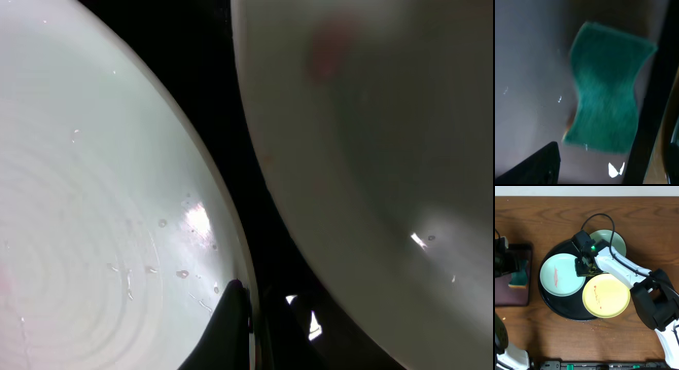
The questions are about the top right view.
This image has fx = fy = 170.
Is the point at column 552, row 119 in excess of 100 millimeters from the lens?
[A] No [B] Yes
B
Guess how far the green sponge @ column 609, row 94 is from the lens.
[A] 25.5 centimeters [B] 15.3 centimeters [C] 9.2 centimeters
B
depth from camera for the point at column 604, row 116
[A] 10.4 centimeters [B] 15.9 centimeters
B
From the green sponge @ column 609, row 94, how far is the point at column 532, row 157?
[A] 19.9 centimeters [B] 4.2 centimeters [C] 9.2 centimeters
C
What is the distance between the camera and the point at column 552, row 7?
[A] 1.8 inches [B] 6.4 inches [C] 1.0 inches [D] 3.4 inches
B
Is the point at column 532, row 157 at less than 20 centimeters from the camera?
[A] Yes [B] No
A
